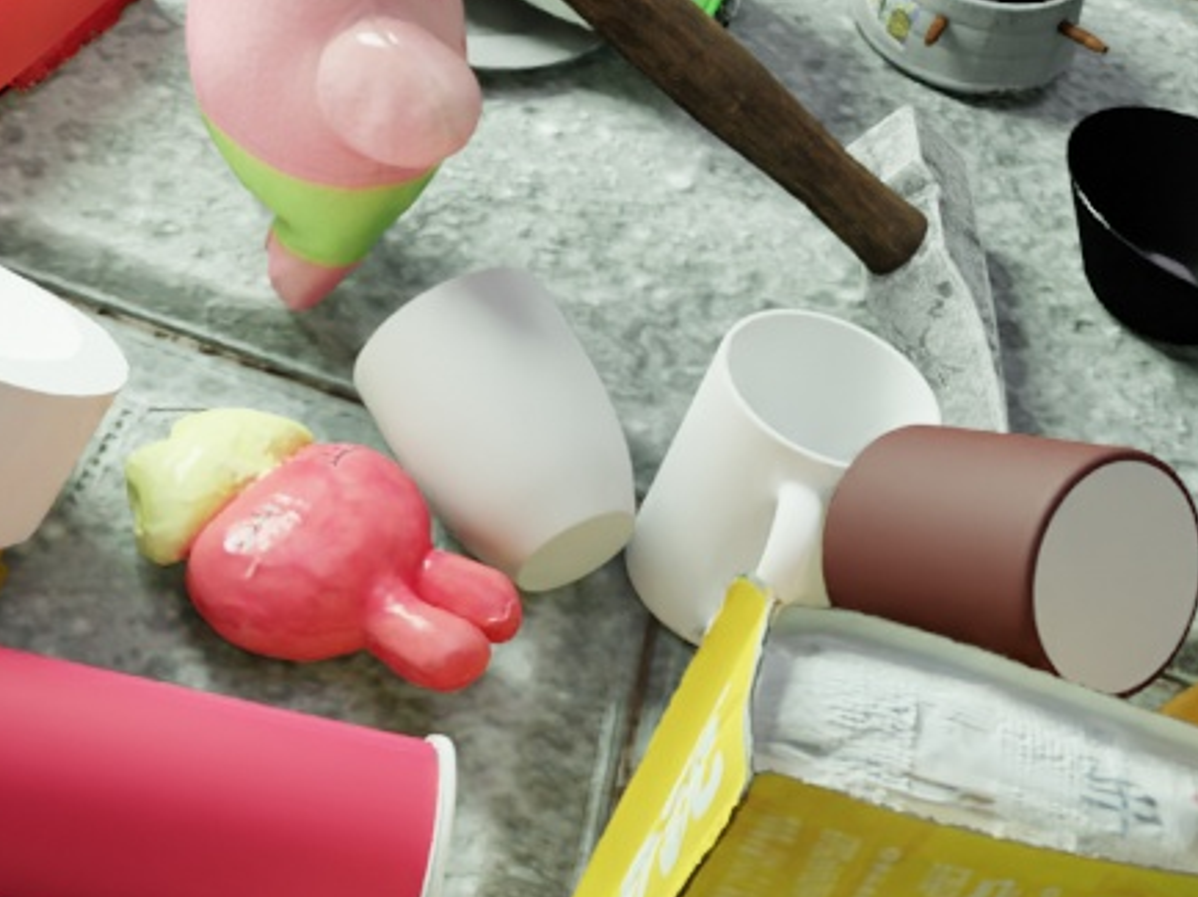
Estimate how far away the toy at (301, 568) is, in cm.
78.3
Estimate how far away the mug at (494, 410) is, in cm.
83.7
